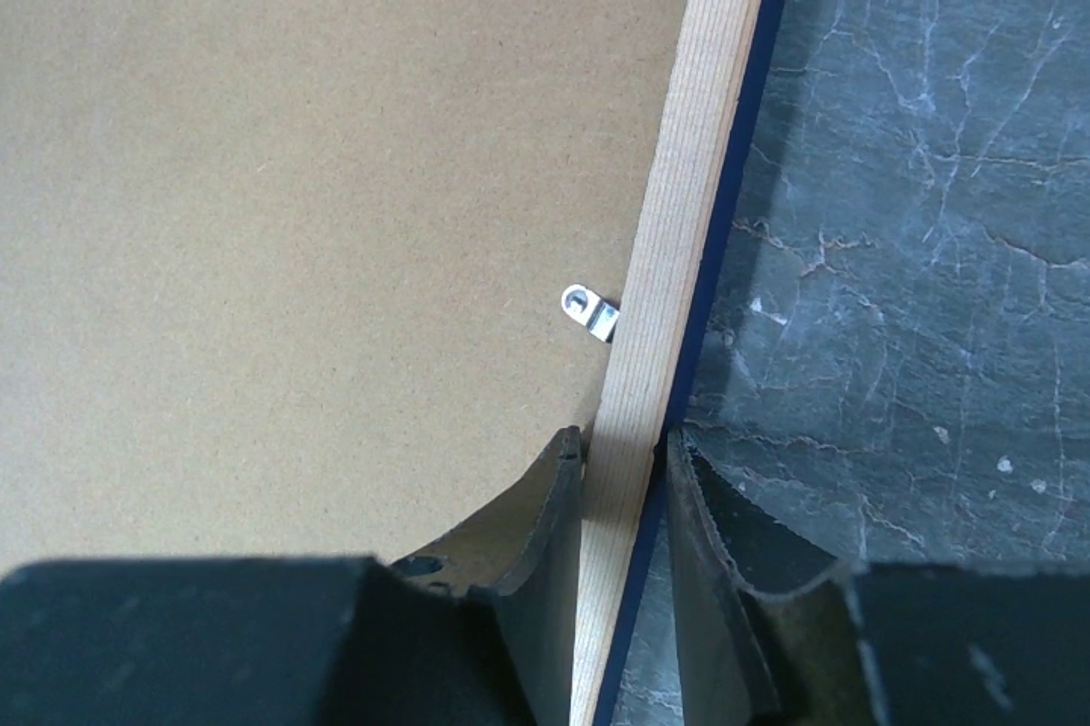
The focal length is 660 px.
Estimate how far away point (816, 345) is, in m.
0.144
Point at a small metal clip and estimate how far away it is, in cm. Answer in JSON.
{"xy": [588, 309], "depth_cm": 14.8}
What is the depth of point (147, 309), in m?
0.201
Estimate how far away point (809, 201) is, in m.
0.142
